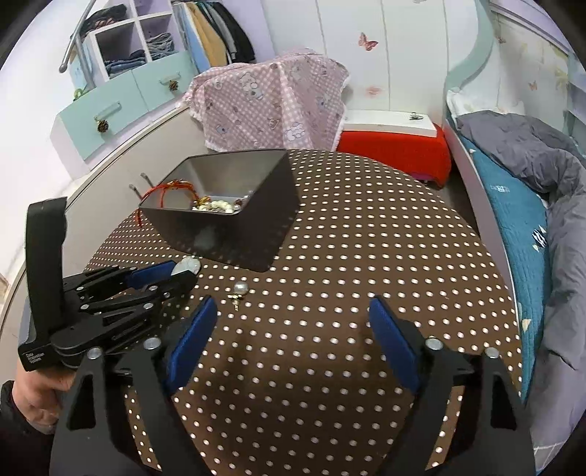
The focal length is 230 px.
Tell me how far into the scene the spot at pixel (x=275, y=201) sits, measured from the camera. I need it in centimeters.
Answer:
18.7 centimeters
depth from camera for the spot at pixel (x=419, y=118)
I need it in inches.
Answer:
42.5 inches
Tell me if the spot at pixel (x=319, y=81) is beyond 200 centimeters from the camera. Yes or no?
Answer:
no
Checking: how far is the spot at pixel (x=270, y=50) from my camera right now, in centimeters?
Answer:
108.8 centimeters
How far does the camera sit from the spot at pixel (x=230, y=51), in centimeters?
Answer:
94.3 centimeters
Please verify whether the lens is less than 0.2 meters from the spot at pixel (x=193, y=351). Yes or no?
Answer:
yes
